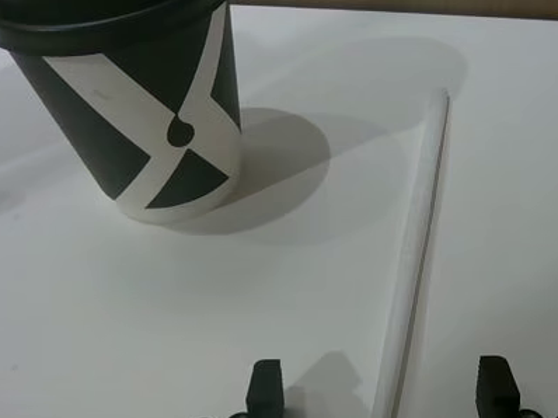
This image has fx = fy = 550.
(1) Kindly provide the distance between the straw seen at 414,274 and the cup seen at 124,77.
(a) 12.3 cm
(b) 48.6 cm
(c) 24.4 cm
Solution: a
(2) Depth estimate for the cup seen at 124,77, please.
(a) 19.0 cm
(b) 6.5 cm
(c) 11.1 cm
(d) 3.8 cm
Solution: a
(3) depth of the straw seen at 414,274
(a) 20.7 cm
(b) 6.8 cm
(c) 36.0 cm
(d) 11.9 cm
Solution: a
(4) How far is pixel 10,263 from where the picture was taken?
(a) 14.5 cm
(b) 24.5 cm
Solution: b
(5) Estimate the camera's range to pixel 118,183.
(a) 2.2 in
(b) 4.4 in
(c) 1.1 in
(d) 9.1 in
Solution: d
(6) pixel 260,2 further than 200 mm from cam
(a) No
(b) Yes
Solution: b
